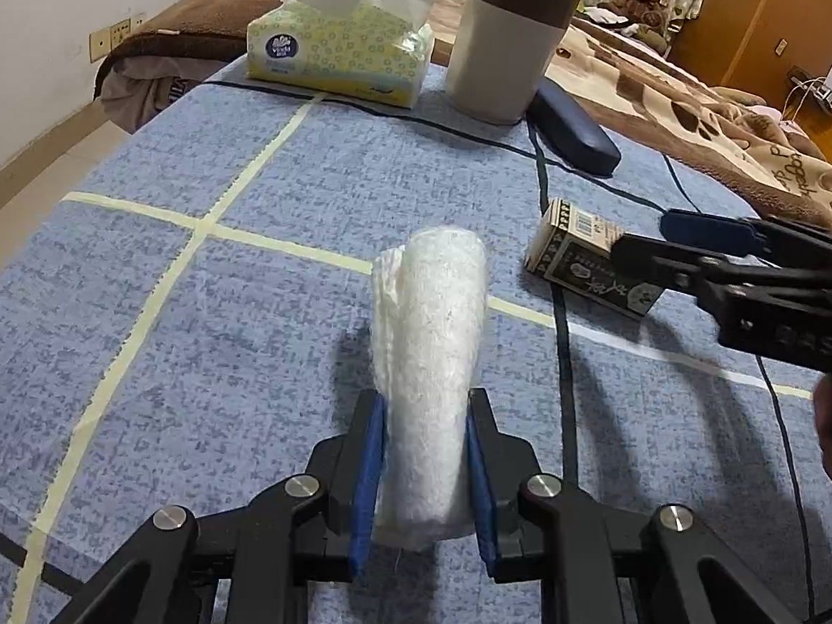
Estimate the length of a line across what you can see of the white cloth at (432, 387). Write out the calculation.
Actual size ~ 2.6 cm
Endpoints: (376, 387), (469, 388)
Size in pixels = sqrt((469 - 376)**2 + (388 - 387)**2) = 93 px
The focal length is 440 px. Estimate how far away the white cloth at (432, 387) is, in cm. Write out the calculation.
Distance = focal length * actual size / size in pixels = 440 * 2.6 / 93 = 12.3 cm
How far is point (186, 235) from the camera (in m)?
0.172
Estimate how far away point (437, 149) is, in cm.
27.4
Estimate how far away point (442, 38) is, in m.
0.631
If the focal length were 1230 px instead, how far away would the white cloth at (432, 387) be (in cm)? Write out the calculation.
Distance = focal length * actual size / size in pixels = 1230 * 2.6 / 93 = 34.4 cm
